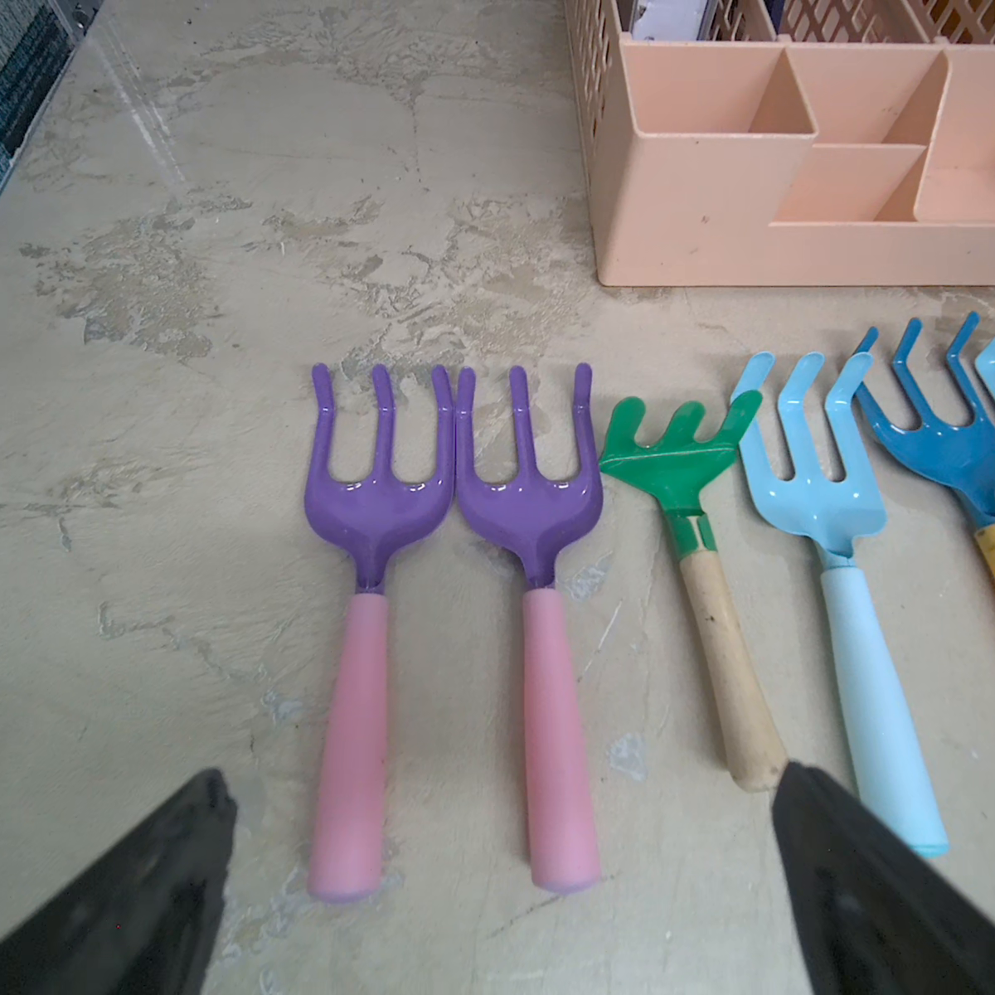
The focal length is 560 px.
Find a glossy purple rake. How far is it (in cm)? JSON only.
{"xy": [535, 512], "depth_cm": 26.7}
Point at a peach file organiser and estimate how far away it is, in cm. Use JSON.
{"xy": [905, 105], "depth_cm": 29.7}
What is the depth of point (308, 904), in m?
0.207
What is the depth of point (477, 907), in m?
0.208
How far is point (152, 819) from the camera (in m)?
0.081
